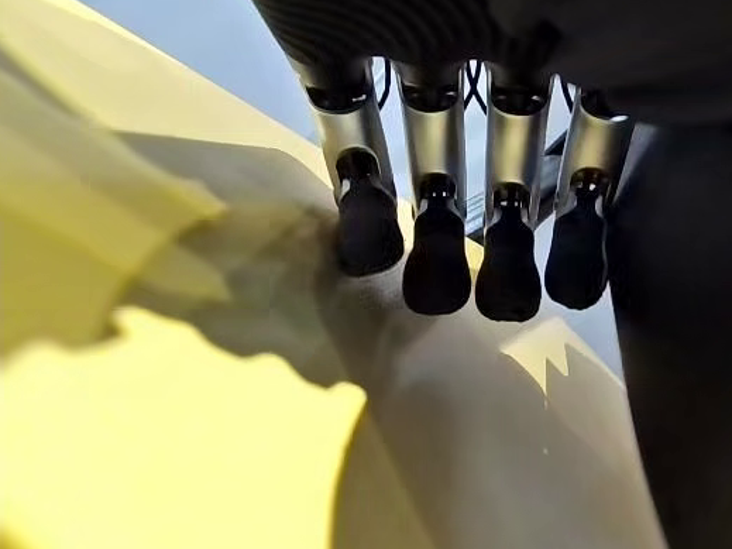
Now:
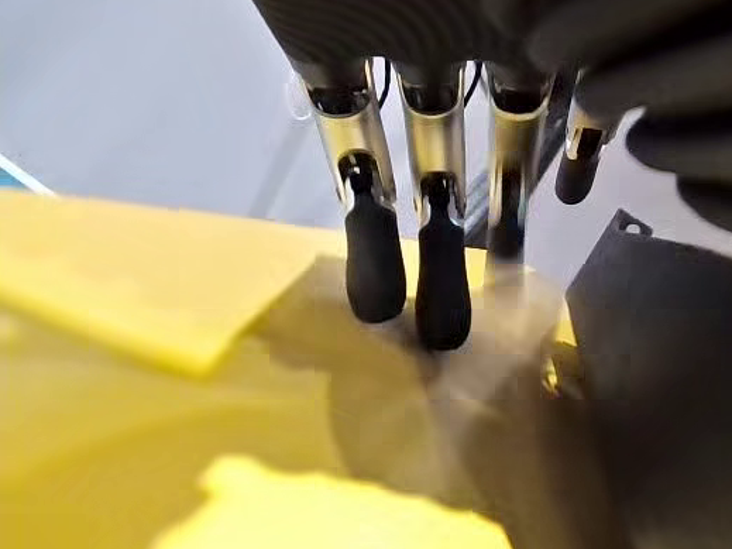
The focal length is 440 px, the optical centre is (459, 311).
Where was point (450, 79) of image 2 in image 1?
on the gripper
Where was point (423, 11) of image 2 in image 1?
on the gripper
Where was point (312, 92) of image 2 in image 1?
on the gripper
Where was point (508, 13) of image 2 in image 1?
on the gripper
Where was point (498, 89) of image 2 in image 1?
on the gripper
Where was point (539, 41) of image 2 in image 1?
on the gripper
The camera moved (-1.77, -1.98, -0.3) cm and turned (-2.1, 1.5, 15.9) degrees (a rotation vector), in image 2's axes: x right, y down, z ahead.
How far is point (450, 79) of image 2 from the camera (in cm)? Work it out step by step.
Same point in image 1: it moves with the camera, so can't triangulate
Depth by eye ≈ 9.8 cm
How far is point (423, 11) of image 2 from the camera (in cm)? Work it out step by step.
Same point in image 1: it moves with the camera, so can't triangulate
Depth by eye ≈ 6.6 cm
